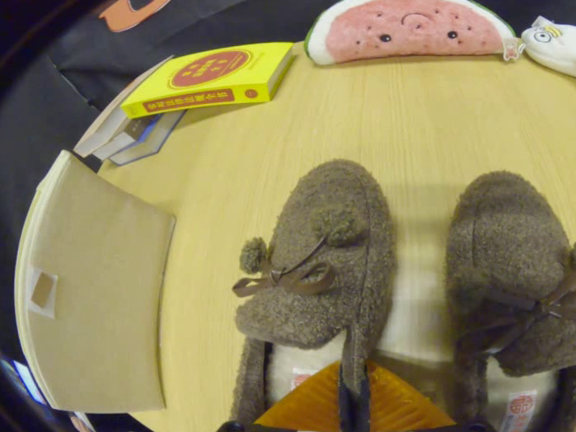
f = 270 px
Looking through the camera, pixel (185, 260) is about 26.6 centimeters away.
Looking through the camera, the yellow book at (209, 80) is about 35.0 centimeters away.
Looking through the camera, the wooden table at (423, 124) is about 23.1 centimeters away.
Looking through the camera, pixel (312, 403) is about 8.5 centimeters away.
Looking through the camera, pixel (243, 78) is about 33.7 centimeters away.
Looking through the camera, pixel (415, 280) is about 15.9 centimeters away.
